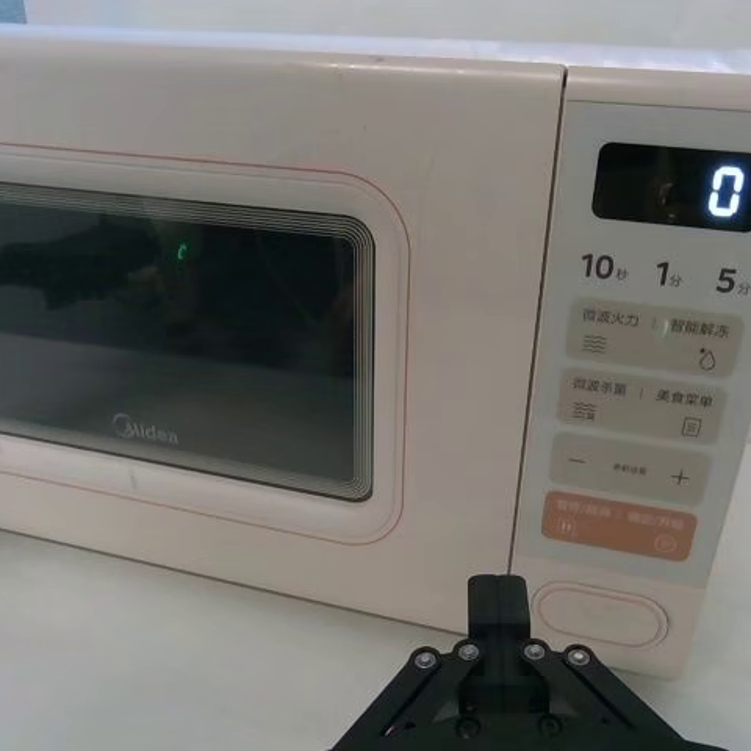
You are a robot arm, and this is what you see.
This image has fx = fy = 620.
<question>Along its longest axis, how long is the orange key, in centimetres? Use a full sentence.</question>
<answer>The longest measurement of the orange key is around 5.8 centimetres.</answer>
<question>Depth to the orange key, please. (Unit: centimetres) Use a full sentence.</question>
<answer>The distance between the lens and the orange key is 23.9 centimetres.</answer>
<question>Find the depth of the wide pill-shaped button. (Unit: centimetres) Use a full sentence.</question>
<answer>Looking through the camera, the wide pill-shaped button is about 25.7 centimetres away.</answer>
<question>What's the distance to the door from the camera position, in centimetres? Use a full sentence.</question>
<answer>The distance between the lens and the door is 25.3 centimetres.</answer>
